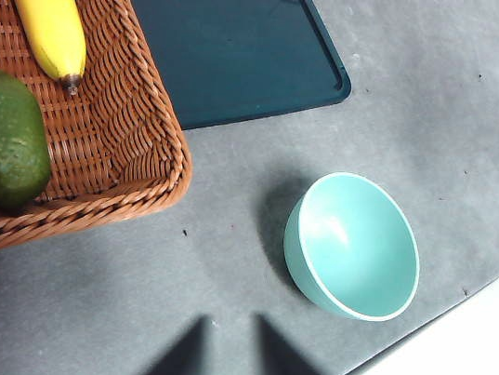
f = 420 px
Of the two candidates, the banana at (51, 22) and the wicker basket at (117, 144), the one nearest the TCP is the wicker basket.
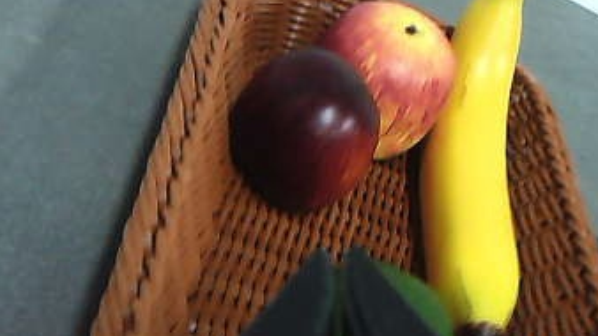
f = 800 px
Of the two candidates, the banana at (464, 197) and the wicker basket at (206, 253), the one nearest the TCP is the wicker basket.
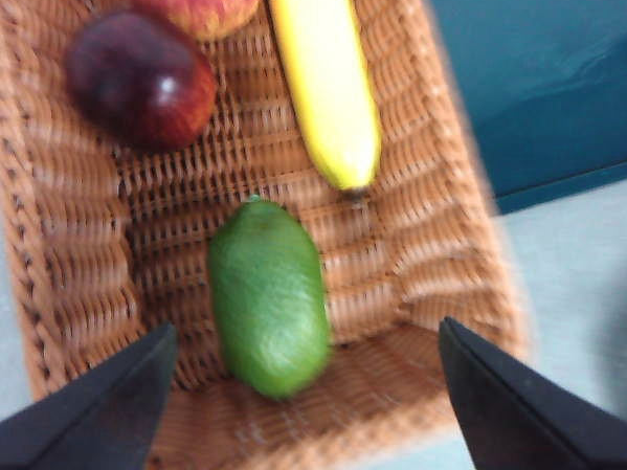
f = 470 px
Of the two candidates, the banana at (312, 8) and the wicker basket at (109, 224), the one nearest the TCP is the wicker basket.
